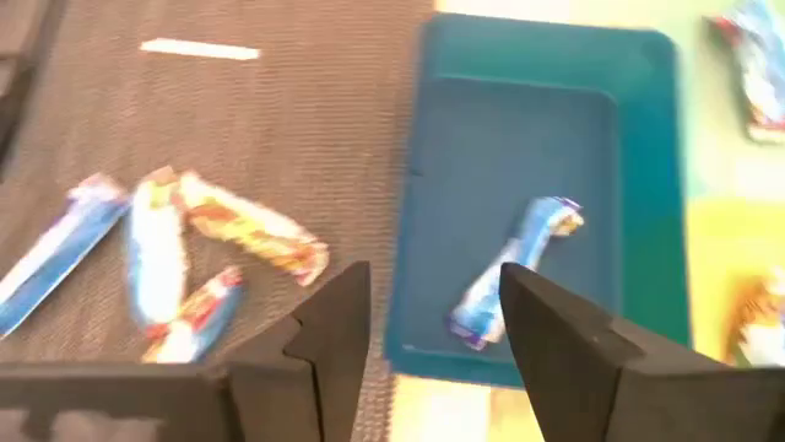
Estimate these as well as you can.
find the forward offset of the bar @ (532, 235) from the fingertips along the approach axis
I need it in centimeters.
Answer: 17
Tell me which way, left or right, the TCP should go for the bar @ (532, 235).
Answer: right
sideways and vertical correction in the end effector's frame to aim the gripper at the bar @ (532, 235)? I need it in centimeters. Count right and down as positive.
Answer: [9, 6]
